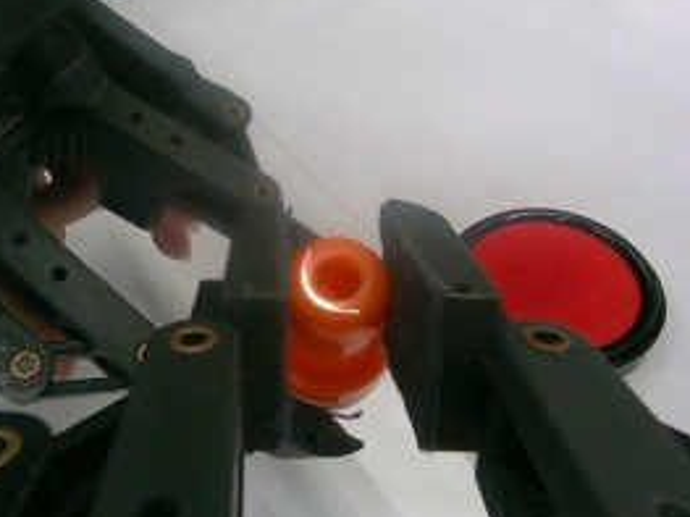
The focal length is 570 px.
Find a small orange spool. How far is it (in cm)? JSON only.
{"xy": [337, 274], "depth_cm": 9.4}
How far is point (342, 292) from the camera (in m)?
0.09
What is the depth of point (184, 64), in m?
0.14
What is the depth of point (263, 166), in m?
0.28
